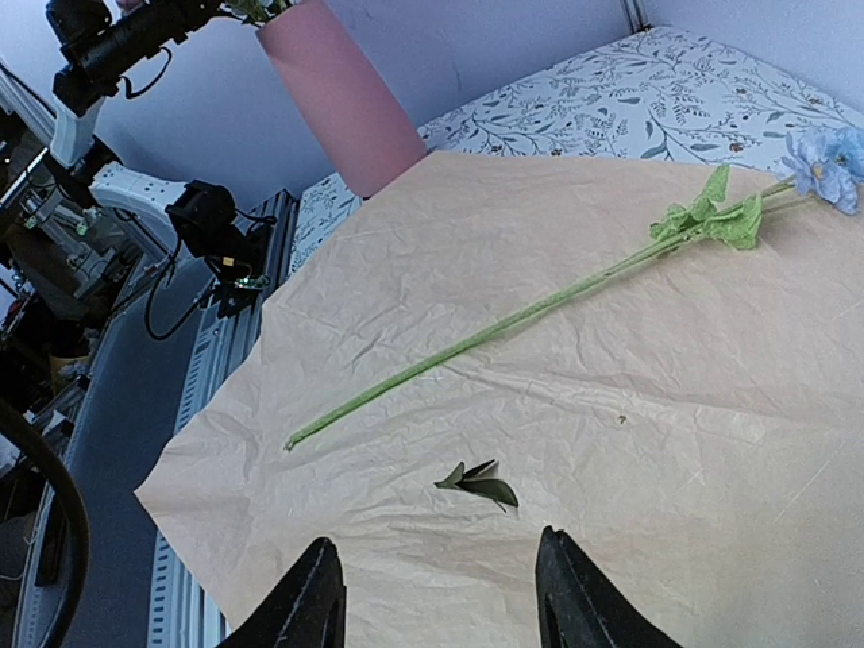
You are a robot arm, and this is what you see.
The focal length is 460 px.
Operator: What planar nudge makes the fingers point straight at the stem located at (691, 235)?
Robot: 19.3 cm to the right and 1.6 cm up, then it's aligned.
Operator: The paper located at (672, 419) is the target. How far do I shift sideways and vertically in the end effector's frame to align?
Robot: The sideways and vertical offset from the gripper's axis to the paper located at (672, 419) is 14.3 cm to the right and 7.2 cm down.
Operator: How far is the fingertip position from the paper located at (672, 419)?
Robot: It's 21.1 cm.
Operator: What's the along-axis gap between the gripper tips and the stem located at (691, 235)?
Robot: Estimated 24.2 cm.
